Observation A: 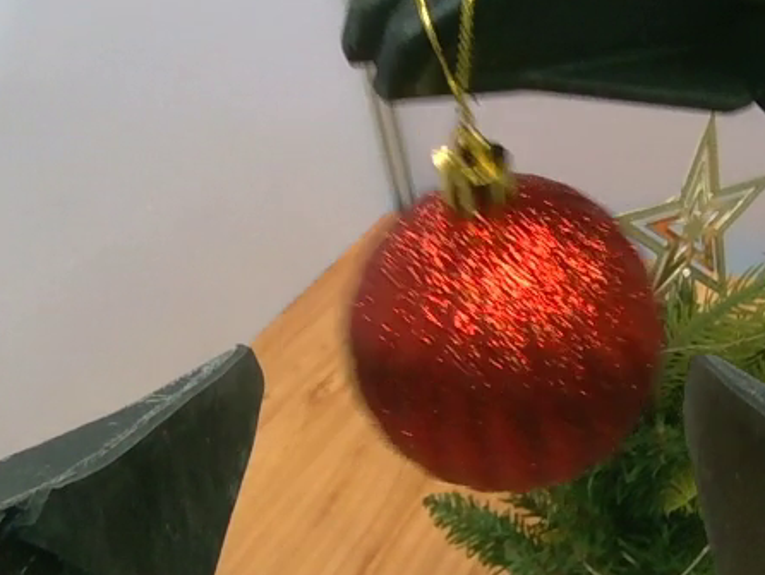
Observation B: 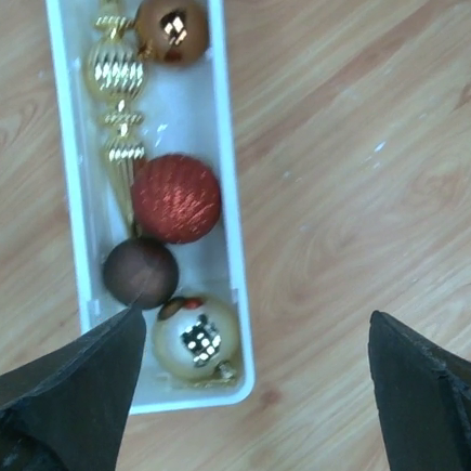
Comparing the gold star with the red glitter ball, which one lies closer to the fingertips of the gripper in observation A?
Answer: the red glitter ball
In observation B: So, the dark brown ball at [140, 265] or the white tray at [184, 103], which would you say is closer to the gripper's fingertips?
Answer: the dark brown ball
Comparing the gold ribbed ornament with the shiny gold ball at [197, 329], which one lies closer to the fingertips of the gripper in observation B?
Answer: the shiny gold ball
